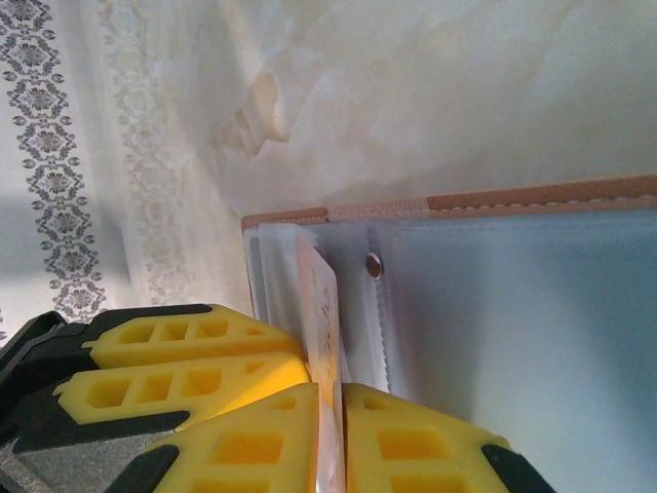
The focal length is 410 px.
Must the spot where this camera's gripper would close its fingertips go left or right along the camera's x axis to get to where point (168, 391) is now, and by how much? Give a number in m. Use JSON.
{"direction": "left", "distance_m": 0.042}

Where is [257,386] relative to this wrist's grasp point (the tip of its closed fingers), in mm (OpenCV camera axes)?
(-20, 1, 13)

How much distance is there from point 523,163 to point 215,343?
0.097 m

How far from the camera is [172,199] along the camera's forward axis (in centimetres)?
28.8

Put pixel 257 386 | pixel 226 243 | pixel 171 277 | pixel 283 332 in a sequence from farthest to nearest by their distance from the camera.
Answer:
pixel 171 277 → pixel 226 243 → pixel 283 332 → pixel 257 386

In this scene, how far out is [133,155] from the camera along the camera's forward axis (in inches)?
15.52

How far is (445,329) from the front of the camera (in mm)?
89

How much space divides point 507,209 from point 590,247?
0.051ft

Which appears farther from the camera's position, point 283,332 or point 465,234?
point 283,332

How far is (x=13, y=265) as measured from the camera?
1.887ft

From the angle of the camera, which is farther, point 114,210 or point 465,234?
point 114,210

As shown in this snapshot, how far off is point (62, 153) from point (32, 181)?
5.7 centimetres

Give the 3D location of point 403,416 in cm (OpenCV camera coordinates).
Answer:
(1.4, 3.0, 7.3)

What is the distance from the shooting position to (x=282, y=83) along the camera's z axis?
0.132 m

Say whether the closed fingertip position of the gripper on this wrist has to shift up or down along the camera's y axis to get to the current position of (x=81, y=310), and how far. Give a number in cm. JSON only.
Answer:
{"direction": "down", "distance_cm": 5.8}

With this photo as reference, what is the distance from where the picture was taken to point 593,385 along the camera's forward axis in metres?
0.063

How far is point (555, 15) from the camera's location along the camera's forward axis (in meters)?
0.061

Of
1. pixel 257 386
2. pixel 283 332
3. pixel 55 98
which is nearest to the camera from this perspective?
pixel 257 386

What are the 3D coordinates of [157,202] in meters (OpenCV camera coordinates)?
(-0.143, -0.040, 0.336)

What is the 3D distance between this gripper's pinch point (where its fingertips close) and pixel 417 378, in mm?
22

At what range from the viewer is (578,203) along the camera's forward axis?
6.3 centimetres

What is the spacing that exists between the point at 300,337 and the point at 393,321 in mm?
38

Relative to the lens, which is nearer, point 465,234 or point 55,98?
point 465,234

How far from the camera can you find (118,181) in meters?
0.520

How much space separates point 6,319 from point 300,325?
0.642 meters

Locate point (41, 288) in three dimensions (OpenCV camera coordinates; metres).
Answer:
(-0.428, 0.055, 0.595)
